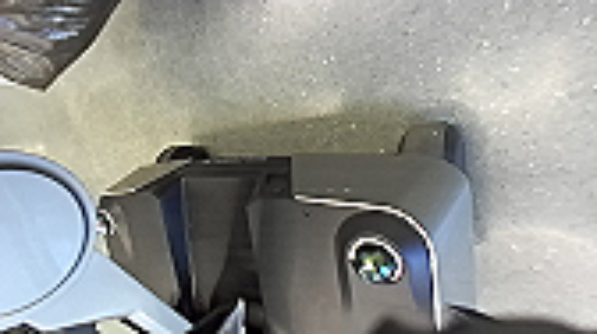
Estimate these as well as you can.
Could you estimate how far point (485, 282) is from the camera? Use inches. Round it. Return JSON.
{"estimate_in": 22}
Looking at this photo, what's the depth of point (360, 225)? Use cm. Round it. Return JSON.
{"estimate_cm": 32}
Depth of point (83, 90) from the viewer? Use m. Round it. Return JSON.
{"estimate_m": 1.03}
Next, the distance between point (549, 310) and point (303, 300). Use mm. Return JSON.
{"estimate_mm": 425}
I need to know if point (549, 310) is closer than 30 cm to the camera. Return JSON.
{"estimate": false}
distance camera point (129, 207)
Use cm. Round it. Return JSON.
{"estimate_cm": 58}
